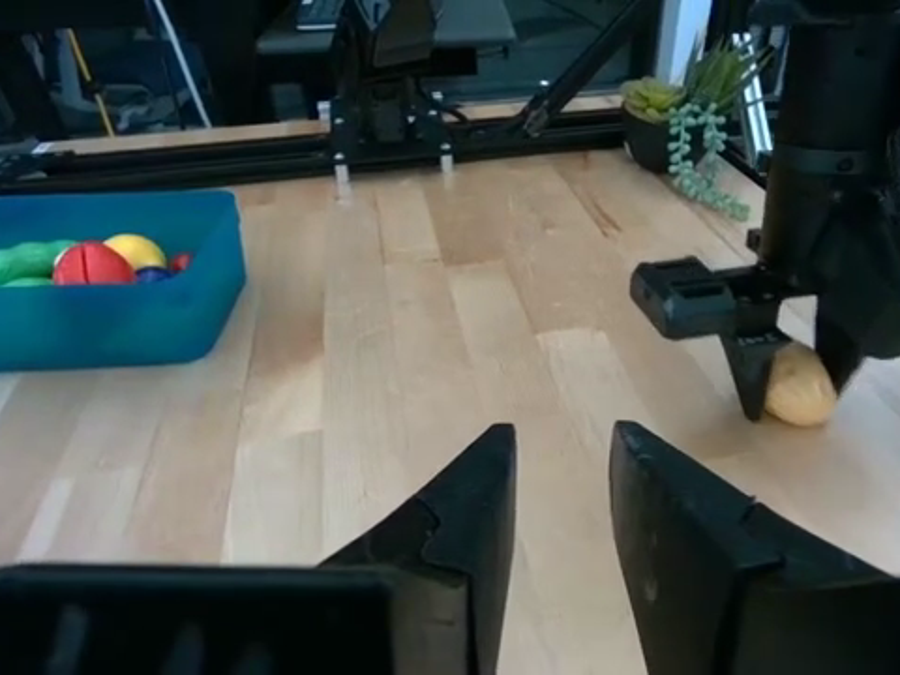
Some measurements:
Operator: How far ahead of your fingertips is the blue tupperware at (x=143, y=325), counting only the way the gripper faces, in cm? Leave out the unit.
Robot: 25.0
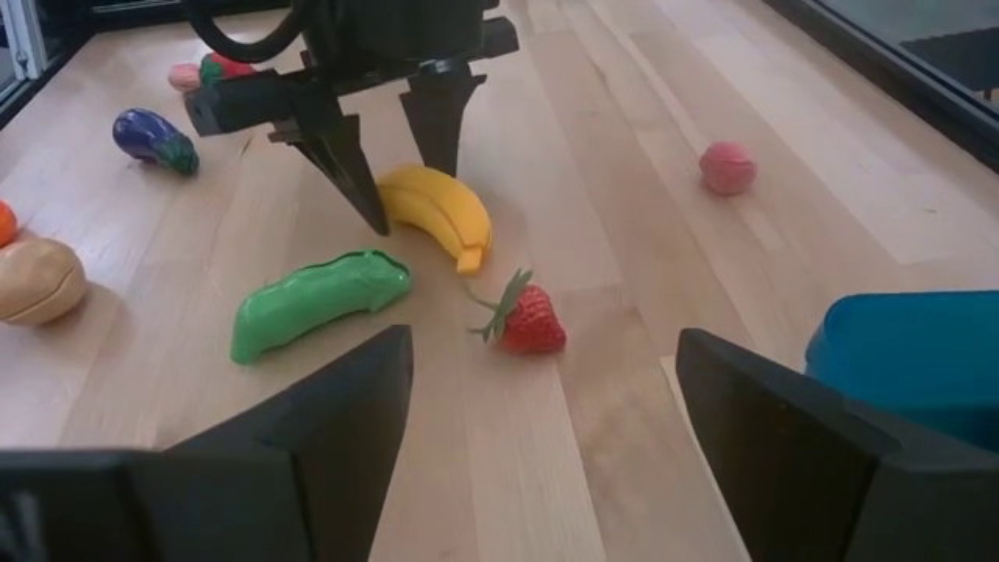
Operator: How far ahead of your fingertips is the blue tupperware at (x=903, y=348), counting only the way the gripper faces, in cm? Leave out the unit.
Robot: 7.2
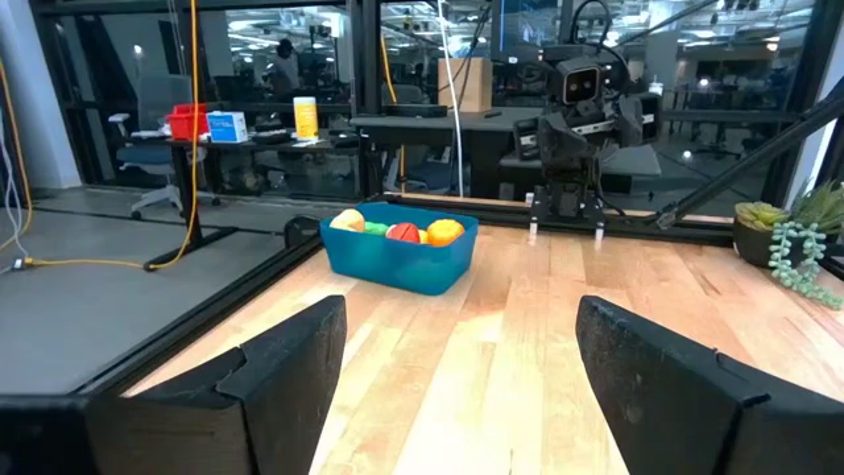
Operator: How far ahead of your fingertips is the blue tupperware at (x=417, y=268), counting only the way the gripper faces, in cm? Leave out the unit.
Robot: 36.8
